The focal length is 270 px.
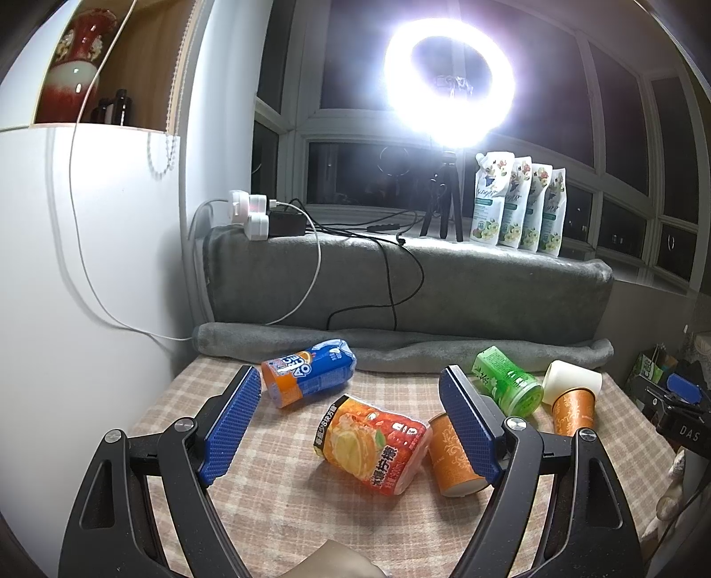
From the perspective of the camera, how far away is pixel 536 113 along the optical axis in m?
0.885

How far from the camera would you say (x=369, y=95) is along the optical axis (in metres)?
0.942

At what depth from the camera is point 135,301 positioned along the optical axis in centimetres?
32.6

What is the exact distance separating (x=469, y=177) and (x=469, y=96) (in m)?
0.700

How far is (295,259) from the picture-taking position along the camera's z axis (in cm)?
43.1

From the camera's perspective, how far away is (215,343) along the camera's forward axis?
0.420 meters

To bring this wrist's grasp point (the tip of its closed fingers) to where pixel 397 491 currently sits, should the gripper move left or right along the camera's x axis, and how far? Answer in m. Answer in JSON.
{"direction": "right", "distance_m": 0.043}

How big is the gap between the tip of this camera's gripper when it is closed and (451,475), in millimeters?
183

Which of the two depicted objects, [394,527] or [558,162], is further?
[558,162]

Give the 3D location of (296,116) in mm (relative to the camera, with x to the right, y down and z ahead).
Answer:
(-230, -761, 965)

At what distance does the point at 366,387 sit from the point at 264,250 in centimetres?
27.2

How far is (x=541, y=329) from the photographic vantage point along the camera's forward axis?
441 mm

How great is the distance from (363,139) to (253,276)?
875 millimetres

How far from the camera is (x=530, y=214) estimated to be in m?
0.542

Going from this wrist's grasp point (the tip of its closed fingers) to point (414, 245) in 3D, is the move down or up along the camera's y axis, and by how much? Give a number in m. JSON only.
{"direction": "up", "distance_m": 0.115}

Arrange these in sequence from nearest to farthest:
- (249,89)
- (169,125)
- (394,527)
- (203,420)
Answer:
1. (203,420)
2. (394,527)
3. (169,125)
4. (249,89)

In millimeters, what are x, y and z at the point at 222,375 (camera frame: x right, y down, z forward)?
(-205, 127, 391)

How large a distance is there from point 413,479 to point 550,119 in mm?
1576

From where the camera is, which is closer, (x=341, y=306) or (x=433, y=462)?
(x=433, y=462)

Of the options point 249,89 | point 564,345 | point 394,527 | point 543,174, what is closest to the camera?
point 394,527

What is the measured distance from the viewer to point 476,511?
193 mm

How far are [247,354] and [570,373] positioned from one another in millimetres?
517

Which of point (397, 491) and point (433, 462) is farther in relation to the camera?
point (433, 462)

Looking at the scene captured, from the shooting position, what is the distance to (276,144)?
98.5cm

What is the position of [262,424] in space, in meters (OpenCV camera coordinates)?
(-0.112, 0.164, 0.309)

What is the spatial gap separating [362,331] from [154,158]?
18.07 inches

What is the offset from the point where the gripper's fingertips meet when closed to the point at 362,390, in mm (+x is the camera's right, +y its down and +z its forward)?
(18, 106, 261)
